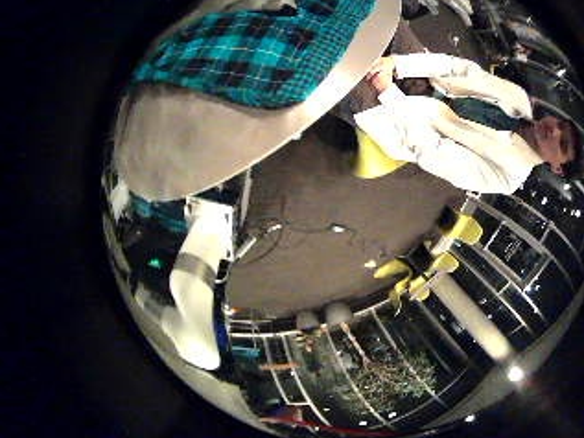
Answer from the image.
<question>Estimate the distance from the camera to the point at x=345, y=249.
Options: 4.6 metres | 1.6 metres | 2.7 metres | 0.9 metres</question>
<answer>1.6 metres</answer>
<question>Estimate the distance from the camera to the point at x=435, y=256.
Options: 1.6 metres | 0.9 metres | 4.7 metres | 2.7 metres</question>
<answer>1.6 metres</answer>
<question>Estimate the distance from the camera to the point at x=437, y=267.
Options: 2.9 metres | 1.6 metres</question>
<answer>1.6 metres</answer>
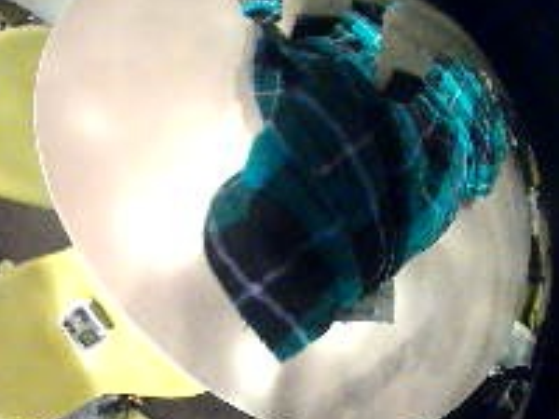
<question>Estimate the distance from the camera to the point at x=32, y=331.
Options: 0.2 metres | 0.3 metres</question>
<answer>0.2 metres</answer>
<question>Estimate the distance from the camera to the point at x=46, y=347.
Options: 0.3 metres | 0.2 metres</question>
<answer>0.2 metres</answer>
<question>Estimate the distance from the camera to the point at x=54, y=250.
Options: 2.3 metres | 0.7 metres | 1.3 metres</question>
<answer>0.7 metres</answer>
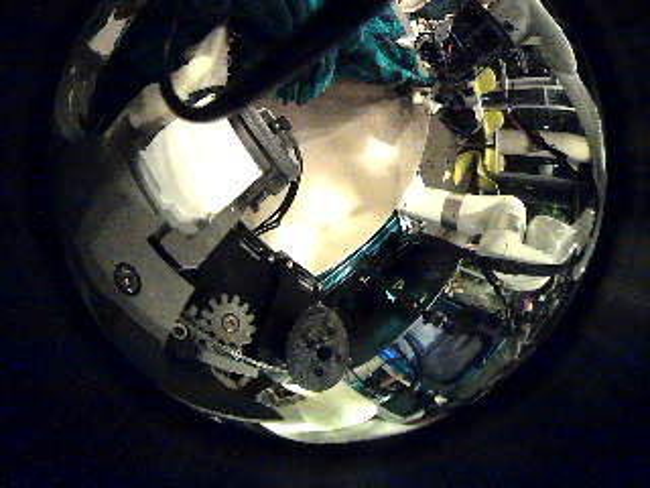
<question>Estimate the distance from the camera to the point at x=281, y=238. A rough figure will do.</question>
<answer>0.2 metres</answer>
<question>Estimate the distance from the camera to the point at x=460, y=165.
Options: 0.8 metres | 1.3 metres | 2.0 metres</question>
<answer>2.0 metres</answer>
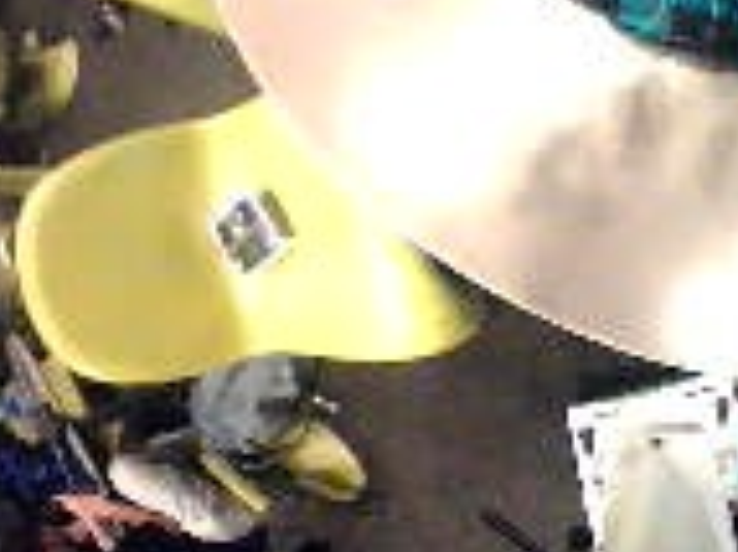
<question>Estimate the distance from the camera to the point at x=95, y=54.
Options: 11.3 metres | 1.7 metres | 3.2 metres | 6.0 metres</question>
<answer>1.7 metres</answer>
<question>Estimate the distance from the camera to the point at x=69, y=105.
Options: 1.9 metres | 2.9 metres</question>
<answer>1.9 metres</answer>
